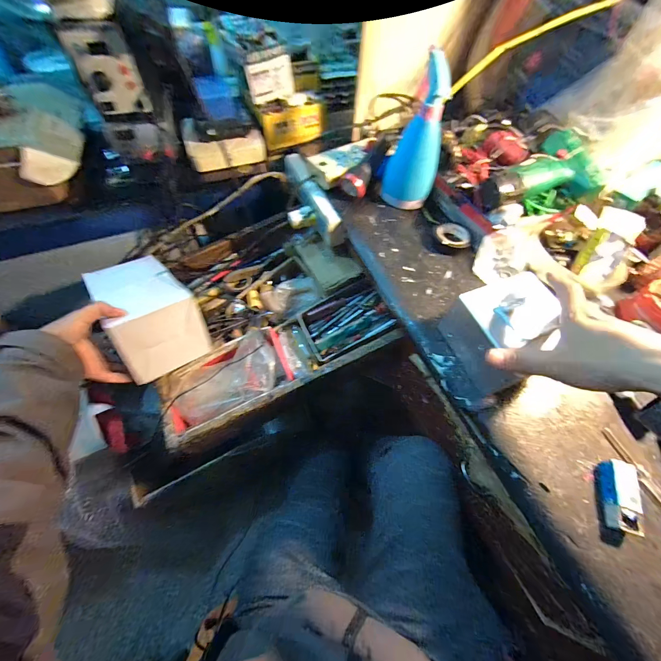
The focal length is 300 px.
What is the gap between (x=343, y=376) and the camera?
886 millimetres

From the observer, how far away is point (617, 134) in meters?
0.447

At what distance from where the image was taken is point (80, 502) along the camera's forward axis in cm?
62.8

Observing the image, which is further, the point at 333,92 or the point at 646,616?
the point at 333,92

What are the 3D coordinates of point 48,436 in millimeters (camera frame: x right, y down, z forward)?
(-296, 111, 313)

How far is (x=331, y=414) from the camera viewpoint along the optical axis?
882 mm

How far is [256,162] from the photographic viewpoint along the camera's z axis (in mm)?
605

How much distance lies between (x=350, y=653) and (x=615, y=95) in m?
0.846

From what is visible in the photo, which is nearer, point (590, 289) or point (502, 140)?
point (590, 289)

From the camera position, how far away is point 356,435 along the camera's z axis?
862 mm

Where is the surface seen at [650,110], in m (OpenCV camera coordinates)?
(0.451, -0.310, 0.422)

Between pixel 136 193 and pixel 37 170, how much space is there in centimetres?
13.6

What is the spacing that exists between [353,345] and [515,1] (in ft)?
2.168

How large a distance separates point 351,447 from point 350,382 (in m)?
0.184

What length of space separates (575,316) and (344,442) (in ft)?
2.323

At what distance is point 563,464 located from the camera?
342mm

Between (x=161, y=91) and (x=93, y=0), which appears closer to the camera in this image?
(x=93, y=0)

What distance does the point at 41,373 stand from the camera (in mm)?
326

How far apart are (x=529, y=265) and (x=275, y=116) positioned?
0.538 meters

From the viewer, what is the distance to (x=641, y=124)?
436 millimetres

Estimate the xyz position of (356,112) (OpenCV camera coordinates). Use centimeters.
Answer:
(5.0, -41.6, 57.1)

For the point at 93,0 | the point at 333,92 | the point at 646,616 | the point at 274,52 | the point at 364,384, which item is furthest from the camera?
the point at 364,384

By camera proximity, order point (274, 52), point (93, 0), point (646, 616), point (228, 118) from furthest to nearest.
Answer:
point (228, 118) → point (274, 52) → point (93, 0) → point (646, 616)
